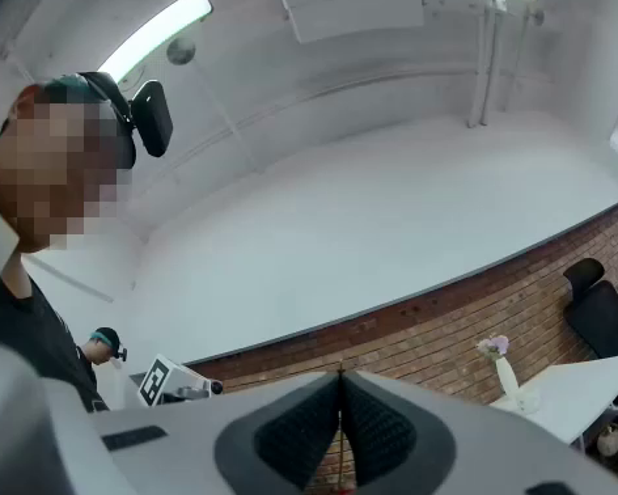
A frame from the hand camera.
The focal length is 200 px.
Question: Which one's nearer, the surface at (x=384, y=121) or the surface at (x=231, y=296)?
Answer: the surface at (x=231, y=296)

Question: Estimate the distance between the camera and the surface at (x=354, y=156). Round it.
Answer: approximately 1.7 m

Question: hey which is further back, the surface at (x=250, y=271) or the surface at (x=411, y=341)
Answer: the surface at (x=250, y=271)

Question: does the surface at (x=444, y=178) sit further than 0.8 m away from the lens
Answer yes or no.
Answer: yes

Question: The surface at (x=354, y=156) from the surface at (x=250, y=271), distance? Round it.
Answer: approximately 1.3 m

Question: Report the depth value at the surface at (x=342, y=195). Round it.
Answer: approximately 1.5 m

